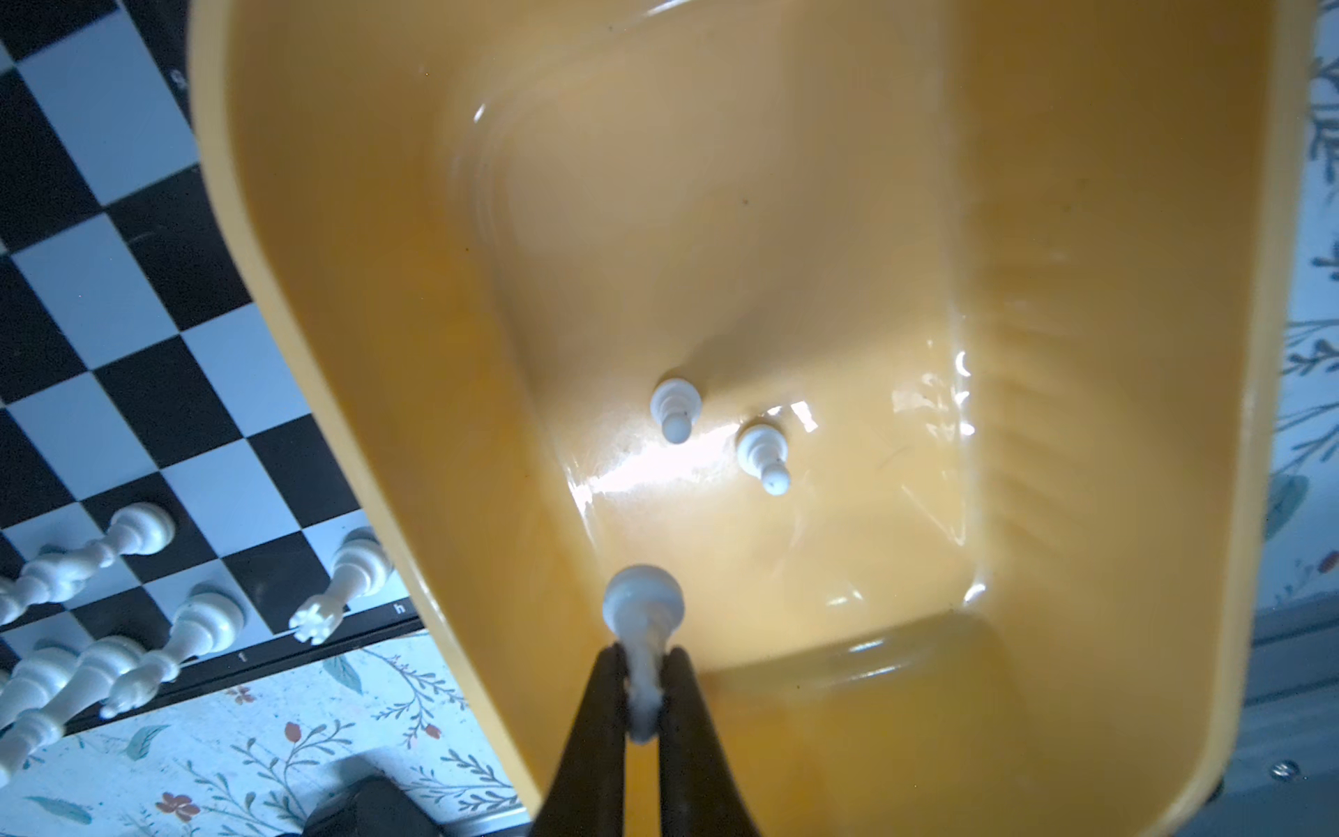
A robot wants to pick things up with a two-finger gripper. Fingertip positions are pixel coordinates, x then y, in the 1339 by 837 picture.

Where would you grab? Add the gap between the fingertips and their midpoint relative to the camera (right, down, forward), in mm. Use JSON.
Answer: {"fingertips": [[740, 391], [779, 508]], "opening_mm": 41, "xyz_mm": [36, 13, 148]}

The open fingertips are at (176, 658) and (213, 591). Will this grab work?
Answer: Yes

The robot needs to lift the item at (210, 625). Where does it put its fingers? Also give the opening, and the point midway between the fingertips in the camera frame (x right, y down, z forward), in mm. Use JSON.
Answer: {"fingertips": [[146, 628], [252, 632]], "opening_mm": 35, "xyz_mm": [-147, 69, 154]}

